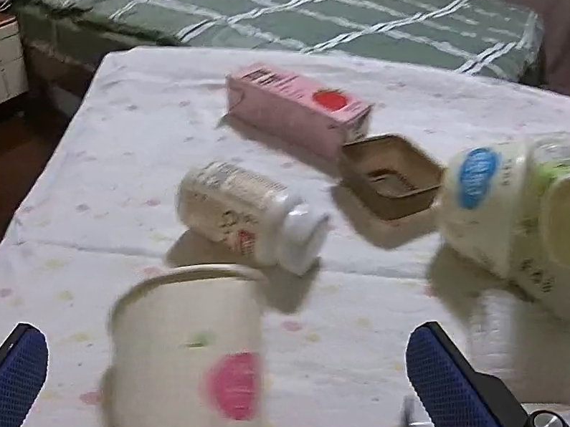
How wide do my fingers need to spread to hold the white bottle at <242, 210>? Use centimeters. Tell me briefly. 4.6 centimeters or so.
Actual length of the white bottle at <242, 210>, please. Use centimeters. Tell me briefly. 9.0 centimeters or so.
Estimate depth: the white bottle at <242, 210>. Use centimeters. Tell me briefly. Approximately 24.4 centimeters.
